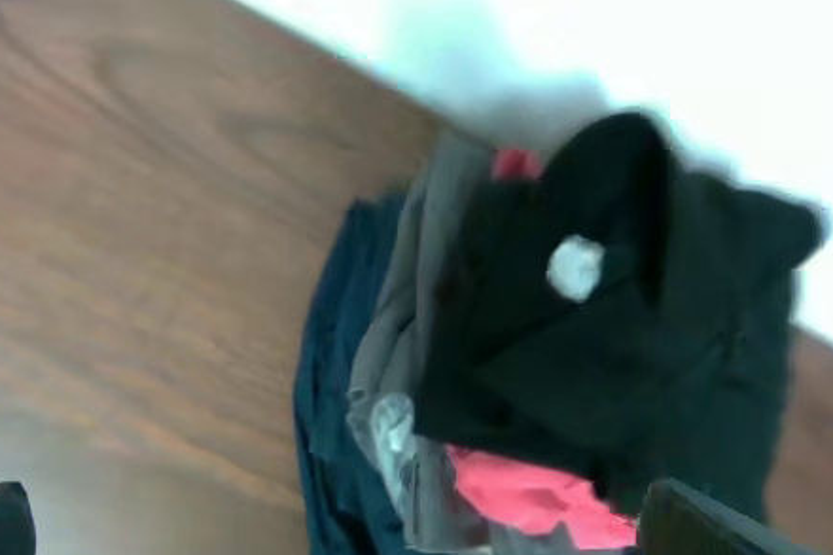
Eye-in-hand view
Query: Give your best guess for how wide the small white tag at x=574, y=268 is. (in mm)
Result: Approx. 30 mm
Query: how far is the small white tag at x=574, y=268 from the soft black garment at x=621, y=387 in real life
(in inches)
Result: Approx. 2.7 in
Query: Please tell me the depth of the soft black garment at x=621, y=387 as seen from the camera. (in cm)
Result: Approx. 31.9 cm
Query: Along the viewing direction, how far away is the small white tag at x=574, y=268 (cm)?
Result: Approx. 33.8 cm
